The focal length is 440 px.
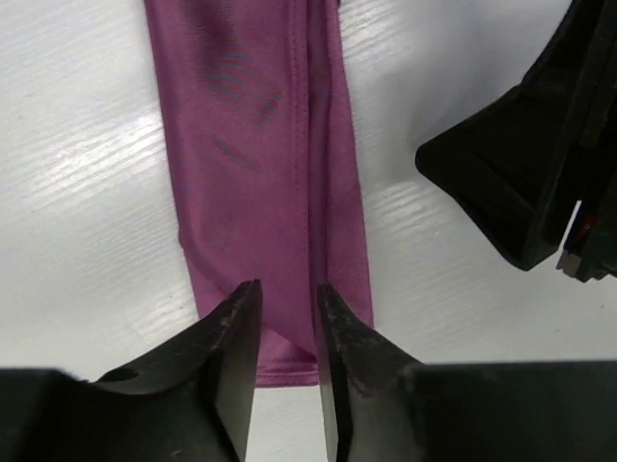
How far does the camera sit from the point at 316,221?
224 millimetres

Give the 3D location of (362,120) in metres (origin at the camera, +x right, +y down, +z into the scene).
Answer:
(0.027, -0.056, 0.226)

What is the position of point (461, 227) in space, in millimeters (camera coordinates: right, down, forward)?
(86, -2, 247)

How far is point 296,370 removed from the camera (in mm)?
231

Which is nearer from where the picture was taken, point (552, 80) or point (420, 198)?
point (552, 80)

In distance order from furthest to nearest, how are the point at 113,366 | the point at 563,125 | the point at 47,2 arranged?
the point at 47,2 > the point at 563,125 > the point at 113,366

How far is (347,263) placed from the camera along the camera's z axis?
236 millimetres

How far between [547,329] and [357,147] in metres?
0.165

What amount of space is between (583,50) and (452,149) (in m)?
0.069

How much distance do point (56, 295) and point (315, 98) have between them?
0.171 meters

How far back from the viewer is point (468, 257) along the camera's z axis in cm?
25.2

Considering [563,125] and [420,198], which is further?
[420,198]

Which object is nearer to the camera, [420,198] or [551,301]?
[420,198]

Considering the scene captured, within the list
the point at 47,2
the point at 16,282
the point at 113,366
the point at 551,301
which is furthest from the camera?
the point at 551,301

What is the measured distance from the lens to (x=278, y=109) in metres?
0.211

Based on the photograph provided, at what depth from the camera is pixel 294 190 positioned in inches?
8.65

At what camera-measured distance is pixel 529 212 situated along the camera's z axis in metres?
0.166

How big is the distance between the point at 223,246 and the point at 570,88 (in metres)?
0.160

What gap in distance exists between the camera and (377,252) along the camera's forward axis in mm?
245

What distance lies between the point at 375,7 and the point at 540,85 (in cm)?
10.3

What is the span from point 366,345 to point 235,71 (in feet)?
0.516

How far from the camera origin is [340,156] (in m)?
0.223

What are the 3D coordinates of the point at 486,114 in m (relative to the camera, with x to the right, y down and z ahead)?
(0.067, -0.044, 0.168)
